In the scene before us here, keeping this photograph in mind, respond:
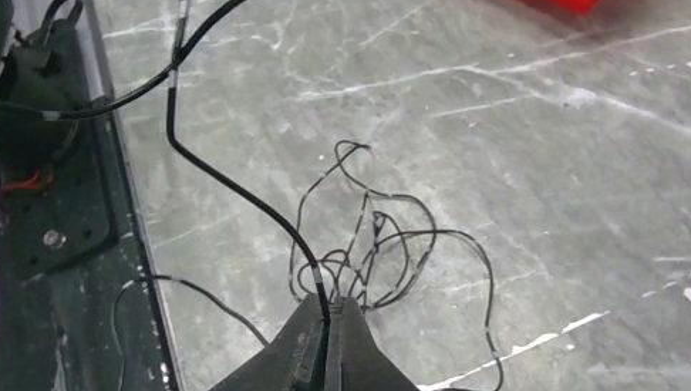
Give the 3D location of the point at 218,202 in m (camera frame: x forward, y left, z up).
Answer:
(0.379, 0.078, -0.005)

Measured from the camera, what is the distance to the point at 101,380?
349mm

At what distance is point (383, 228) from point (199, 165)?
0.129 meters

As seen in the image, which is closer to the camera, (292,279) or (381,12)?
(292,279)

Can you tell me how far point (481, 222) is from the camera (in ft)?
1.074

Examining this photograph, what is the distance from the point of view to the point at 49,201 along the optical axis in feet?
1.326

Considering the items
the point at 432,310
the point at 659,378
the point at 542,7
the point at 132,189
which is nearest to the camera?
the point at 659,378

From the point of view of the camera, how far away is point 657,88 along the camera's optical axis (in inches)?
13.00

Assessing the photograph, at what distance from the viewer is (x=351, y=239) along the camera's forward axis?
0.343 m

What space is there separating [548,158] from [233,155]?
188mm

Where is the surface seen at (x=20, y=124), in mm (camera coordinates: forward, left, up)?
(376, 196, 43)

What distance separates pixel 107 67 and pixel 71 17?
5.5 centimetres

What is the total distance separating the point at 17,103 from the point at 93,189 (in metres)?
0.067

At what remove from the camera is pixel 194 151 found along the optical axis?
401 millimetres

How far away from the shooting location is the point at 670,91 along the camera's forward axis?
32.8cm

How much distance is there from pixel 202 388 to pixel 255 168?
0.134 metres

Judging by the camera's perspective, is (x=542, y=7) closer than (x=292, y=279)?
No

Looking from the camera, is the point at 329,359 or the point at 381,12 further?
the point at 381,12

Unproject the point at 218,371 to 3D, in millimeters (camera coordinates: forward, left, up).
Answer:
(334, 70, -97)

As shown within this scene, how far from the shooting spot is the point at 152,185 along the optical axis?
398 millimetres

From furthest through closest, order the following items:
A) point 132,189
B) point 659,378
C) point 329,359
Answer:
1. point 132,189
2. point 659,378
3. point 329,359

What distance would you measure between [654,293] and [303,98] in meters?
0.229

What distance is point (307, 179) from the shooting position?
0.368 metres
